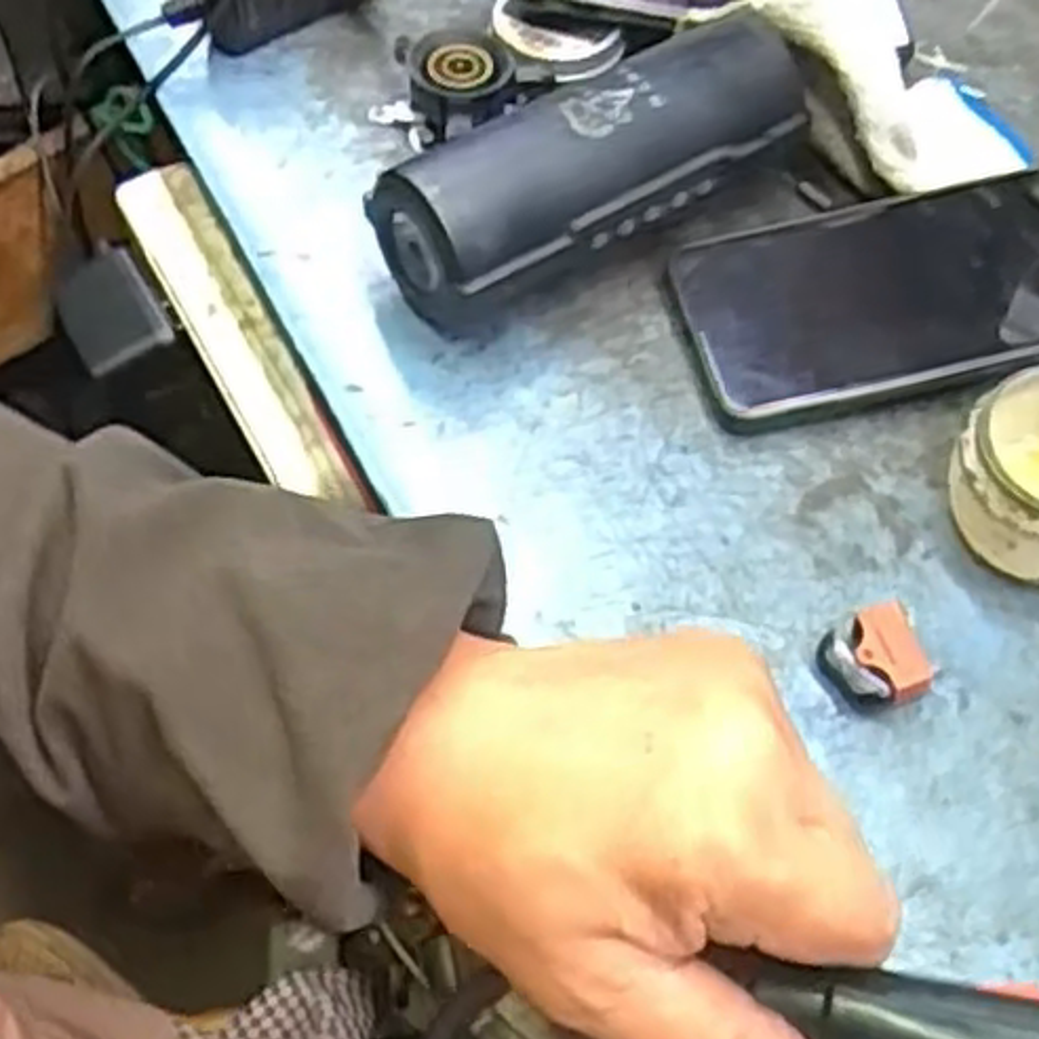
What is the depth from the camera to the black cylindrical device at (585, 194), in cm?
43.1
